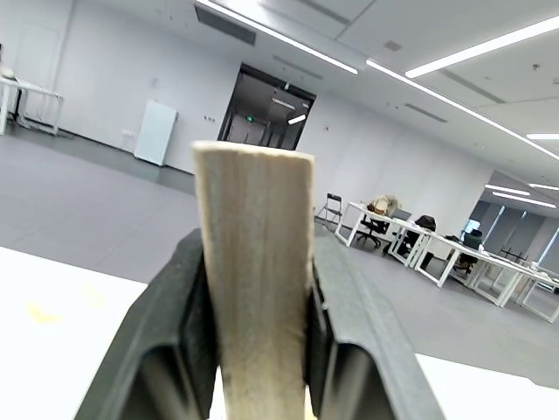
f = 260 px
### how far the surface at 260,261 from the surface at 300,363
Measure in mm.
31

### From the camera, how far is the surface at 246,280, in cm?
6.2

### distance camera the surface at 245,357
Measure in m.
0.069

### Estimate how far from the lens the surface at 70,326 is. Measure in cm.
33.1

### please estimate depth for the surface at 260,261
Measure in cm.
6.1

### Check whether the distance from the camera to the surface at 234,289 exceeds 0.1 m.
Nope.

